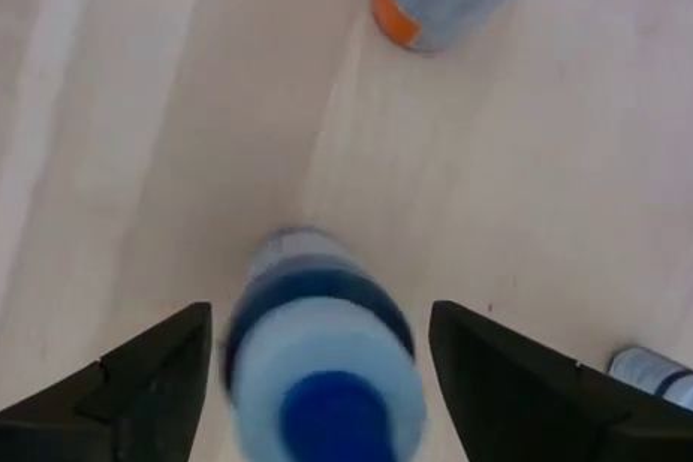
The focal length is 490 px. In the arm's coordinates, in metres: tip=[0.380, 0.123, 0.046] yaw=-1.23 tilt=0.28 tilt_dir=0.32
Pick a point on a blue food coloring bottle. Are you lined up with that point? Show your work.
Blue food coloring bottle: pixel (322, 368)
Going straight down, the gripper lands at: (327, 323)
Gap right in the picture: about -0.005 m
Gap up in the picture: about 0.007 m (measured in the arm's xy plane; from this camera angle, the point appears below the landing spot)
Picture right, in the arm's axes = (cos(yaw), sin(yaw)) = (cos(-1.23), sin(-1.23)) = (0.334, -0.942)
Picture up, in the arm's axes = (-sin(yaw), cos(yaw)) = (0.942, 0.334)
Move = gap right * picture right + gap up * picture up = -0.005 * (0.334, -0.942) + 0.007 * (0.942, 0.334) = (0.005, 0.007) m
Goal = tip + move = (0.380, 0.123) + (0.005, 0.007) = (0.385, 0.130) m
Distance to move = sqrt(0.005^2 + 0.007^2) = 0.009 m
Lined up (within 0.02 m)? 0.009 < 0.02, so yes
